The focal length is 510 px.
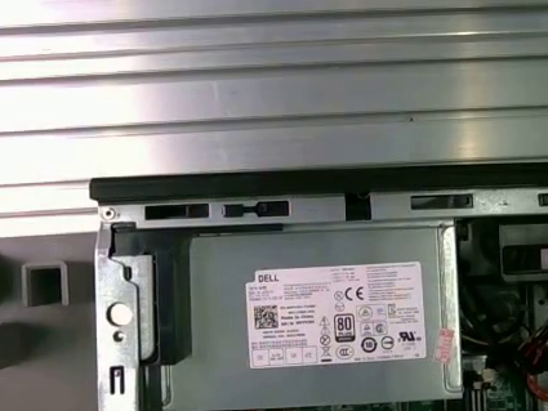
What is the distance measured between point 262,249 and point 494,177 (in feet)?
0.341

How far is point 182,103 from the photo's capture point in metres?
0.397

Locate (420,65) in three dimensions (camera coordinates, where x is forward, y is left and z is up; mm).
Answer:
(394, -113, 107)

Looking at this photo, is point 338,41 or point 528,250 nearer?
point 528,250

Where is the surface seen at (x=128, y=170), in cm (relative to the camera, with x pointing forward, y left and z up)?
(39.1, 10.8, 2.5)

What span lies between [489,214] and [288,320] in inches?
3.82

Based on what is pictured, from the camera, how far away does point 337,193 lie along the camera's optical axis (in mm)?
214

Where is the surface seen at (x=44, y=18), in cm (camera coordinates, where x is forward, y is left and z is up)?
(40.8, 17.3, 14.1)

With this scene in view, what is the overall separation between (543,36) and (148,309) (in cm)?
36.2

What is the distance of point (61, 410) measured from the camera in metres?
0.366

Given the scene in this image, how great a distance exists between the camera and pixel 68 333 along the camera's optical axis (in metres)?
0.373

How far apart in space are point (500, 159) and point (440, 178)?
19.9cm

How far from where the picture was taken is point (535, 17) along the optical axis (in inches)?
15.53

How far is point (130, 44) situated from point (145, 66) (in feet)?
0.066

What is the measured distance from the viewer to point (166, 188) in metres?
0.216

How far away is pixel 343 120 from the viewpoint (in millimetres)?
391

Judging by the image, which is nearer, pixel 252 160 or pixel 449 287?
pixel 449 287

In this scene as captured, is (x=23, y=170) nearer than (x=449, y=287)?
No

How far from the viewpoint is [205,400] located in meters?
0.216

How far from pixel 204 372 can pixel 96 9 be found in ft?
1.014

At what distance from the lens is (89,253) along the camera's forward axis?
0.381 metres
